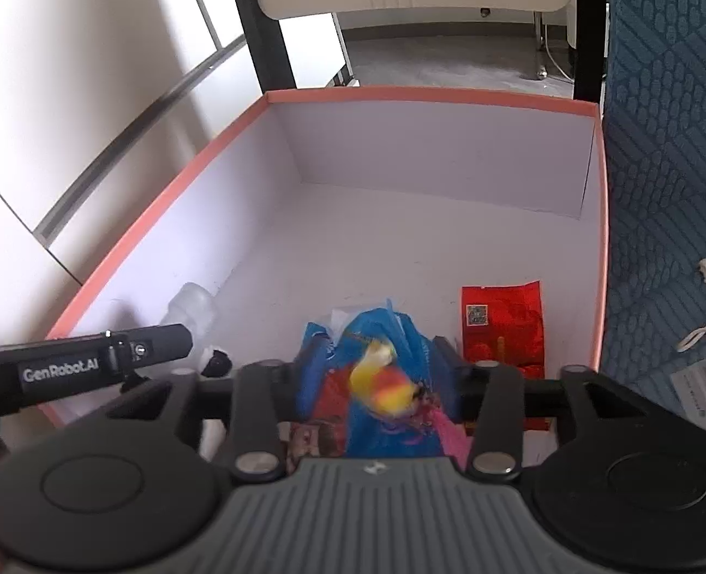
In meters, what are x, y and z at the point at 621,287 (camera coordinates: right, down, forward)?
(0.219, 0.004, 0.282)

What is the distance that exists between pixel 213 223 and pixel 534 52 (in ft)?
5.418

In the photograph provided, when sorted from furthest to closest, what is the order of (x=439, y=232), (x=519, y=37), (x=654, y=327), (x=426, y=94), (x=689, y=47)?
(x=519, y=37) > (x=439, y=232) > (x=426, y=94) > (x=654, y=327) > (x=689, y=47)

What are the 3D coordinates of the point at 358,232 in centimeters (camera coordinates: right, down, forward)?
(0.6, -5.3, 39.8)

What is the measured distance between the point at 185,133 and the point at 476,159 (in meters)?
0.413

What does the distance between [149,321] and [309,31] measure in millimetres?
681

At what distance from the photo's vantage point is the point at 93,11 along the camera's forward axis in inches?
12.57

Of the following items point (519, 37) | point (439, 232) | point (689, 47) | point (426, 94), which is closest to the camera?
point (689, 47)

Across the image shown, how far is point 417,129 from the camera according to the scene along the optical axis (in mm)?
339

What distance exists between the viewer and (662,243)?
0.889 ft

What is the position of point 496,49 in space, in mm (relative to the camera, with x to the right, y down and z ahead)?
(620, -1029, 1479)

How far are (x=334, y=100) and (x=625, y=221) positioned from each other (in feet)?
0.941

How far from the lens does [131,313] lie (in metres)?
0.313

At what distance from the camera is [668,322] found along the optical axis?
25.3cm

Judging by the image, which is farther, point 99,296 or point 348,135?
point 348,135

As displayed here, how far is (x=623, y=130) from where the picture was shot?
24.2 cm

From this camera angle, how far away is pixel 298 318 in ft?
1.160

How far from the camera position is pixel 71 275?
0.399 m

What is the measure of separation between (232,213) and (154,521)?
38.3 centimetres

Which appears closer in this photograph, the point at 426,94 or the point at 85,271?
the point at 426,94

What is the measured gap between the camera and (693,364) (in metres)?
0.228

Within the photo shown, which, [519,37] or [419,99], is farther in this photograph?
[519,37]

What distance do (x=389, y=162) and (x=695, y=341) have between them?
0.325m
